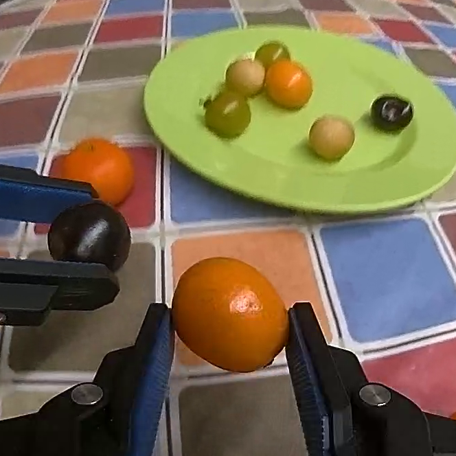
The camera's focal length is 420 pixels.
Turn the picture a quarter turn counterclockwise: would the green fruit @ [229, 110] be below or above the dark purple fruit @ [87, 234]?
above

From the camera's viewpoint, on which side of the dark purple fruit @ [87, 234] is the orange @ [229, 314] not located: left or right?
left

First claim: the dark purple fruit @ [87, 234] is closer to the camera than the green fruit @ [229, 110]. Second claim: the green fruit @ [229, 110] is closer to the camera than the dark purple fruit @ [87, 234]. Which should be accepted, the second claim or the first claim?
the first claim

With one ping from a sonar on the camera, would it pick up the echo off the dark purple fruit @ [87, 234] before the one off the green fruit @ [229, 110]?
yes

